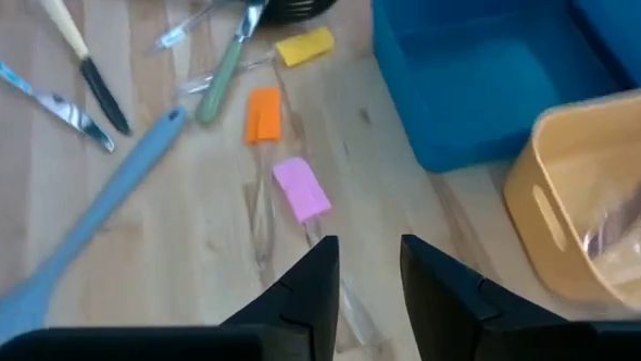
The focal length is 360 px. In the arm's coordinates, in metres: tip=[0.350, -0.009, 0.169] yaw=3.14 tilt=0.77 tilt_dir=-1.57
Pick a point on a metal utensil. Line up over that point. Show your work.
Metal utensil: pixel (51, 101)
Spot straight below the gripper: (357, 311)
Error right in the picture ≈ -0.289 m
Error up in the picture ≈ 0.186 m
Picture right, in the arm's axes = (cos(yaw), sin(yaw)) = (cos(3.14), sin(3.14)) = (-1.000, 0.002)
Picture up, in the arm's axes = (-sin(yaw), cos(yaw)) = (-0.002, -1.000)
Move = error right · picture right + error up · picture up = -0.289 · (-1.000, 0.002) + 0.186 · (-0.002, -1.000) = (0.289, -0.187) m
Target = tip + move = (0.350, -0.009) + (0.289, -0.187) = (0.639, -0.196) m
Distance to move = √(0.289² + (-0.187)²) = 0.344 m
Lined up before moving (within 0.02 m)? 0.344 ≥ 0.02, so no
